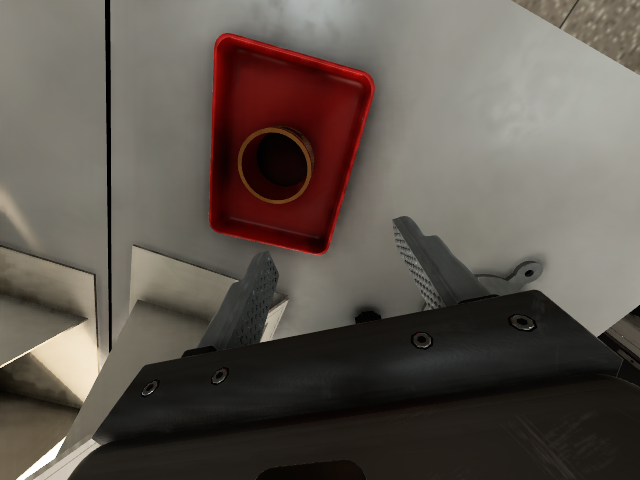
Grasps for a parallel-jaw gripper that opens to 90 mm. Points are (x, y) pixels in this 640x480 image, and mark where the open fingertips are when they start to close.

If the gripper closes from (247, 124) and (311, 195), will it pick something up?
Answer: Yes

